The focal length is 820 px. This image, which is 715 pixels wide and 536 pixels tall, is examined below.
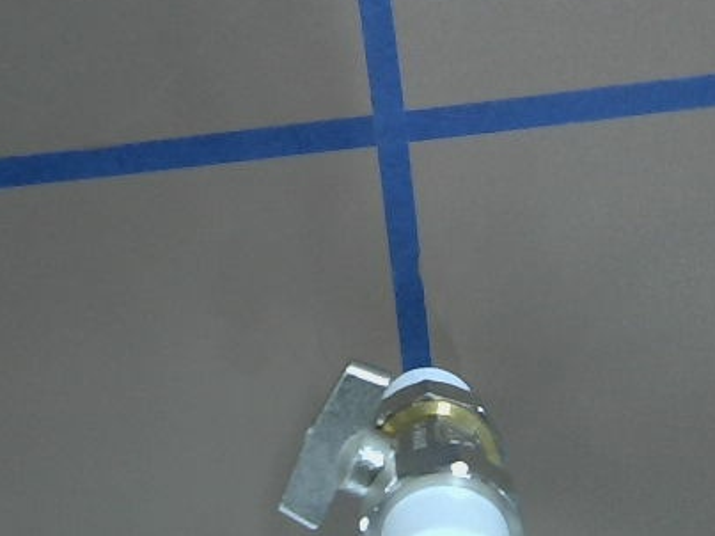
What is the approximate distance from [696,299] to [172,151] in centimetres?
17.6

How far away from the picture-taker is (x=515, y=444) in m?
0.285

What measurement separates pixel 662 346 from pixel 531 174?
73 mm

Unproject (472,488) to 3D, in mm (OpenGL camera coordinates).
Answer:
(28, -54, -207)

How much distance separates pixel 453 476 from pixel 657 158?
12.1 centimetres

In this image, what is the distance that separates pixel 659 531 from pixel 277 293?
15.5 centimetres

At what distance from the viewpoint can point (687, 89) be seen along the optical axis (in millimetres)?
250

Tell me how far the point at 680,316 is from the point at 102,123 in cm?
19.8

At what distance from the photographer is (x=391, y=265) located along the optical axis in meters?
0.270

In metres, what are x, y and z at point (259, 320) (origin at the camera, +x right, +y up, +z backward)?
(-0.033, -0.018, -0.277)

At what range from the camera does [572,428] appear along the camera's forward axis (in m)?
0.282

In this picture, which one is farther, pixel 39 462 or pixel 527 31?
pixel 39 462

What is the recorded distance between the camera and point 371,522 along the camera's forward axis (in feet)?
0.697

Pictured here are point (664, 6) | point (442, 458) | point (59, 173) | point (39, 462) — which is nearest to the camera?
point (442, 458)

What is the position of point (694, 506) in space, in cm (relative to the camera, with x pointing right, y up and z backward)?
(11.5, -8.1, -28.8)

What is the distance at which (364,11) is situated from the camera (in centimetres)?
24.8

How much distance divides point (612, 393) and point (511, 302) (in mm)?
46

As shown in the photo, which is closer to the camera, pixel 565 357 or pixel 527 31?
pixel 527 31

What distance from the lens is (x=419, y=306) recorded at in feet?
0.896

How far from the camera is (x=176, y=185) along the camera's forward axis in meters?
0.265

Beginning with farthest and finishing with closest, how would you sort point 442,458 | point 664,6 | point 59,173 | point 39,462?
1. point 39,462
2. point 59,173
3. point 664,6
4. point 442,458

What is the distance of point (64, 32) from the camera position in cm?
25.3

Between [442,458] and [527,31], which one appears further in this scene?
[527,31]
